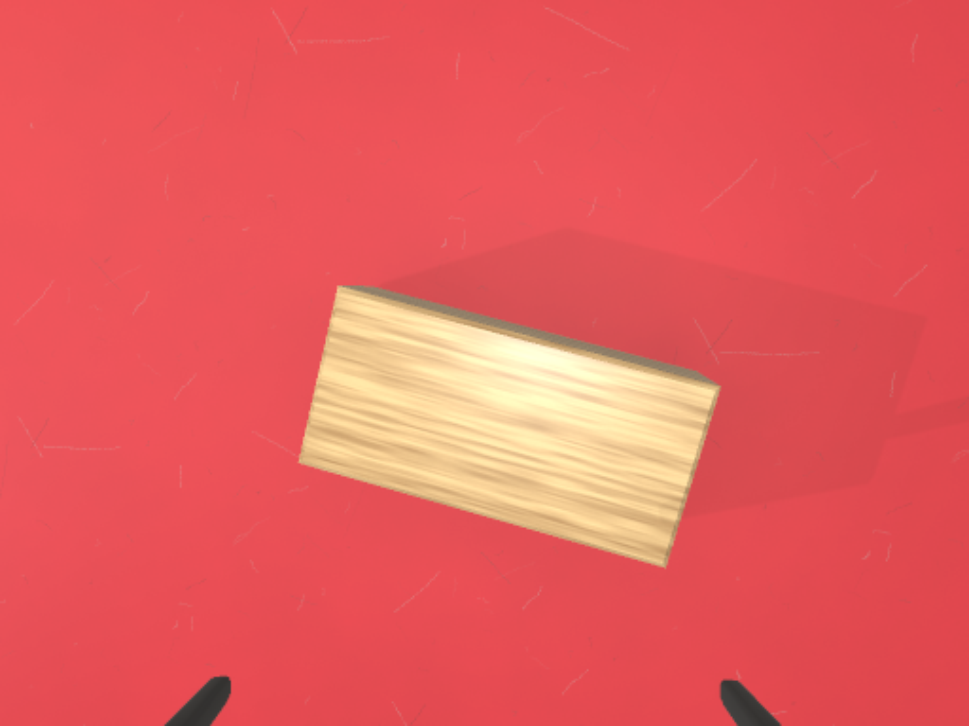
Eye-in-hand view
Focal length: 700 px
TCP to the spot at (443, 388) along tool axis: 4.0cm
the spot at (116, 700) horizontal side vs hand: left
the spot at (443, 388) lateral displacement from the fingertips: left 0.8cm
